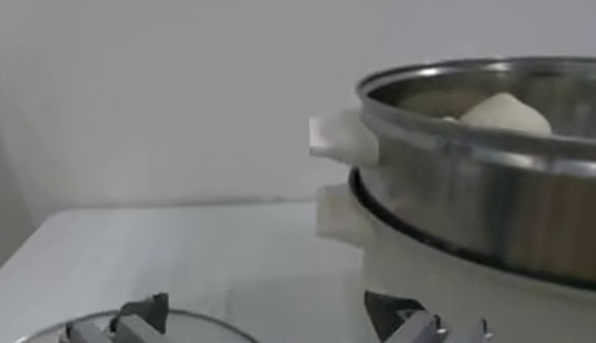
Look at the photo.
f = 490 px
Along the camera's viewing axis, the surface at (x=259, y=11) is 63.6 cm out.
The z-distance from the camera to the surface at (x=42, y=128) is 66.7 cm.
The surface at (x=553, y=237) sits 24.3 cm from the camera.
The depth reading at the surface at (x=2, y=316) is 45.2 cm.
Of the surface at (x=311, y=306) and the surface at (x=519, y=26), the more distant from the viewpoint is the surface at (x=519, y=26).
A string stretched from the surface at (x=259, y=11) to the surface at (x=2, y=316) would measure 46.5 cm.
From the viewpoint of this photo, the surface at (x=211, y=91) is 66.6 cm away.
